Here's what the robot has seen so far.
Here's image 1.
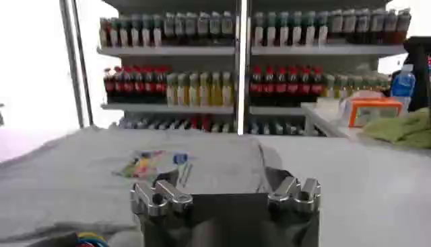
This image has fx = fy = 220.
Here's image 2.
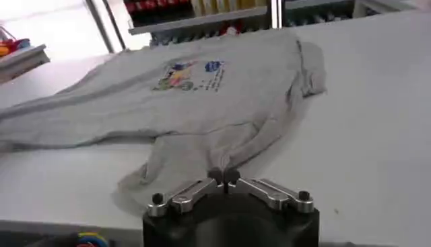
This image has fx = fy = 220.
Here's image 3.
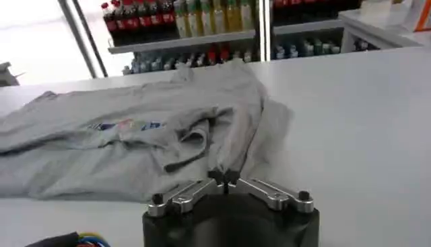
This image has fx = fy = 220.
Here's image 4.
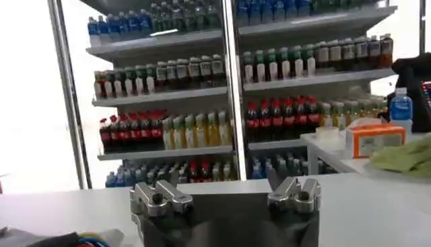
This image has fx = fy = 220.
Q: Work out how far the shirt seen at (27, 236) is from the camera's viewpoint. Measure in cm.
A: 41
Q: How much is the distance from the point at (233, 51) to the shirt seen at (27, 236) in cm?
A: 108
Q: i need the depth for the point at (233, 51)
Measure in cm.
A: 119
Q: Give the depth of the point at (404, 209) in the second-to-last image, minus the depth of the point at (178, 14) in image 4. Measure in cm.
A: -119
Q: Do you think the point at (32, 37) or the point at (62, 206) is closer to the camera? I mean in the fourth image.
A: point at (62, 206)
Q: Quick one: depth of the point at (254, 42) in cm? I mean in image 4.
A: 148
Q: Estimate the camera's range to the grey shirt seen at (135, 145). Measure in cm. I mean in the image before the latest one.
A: 32
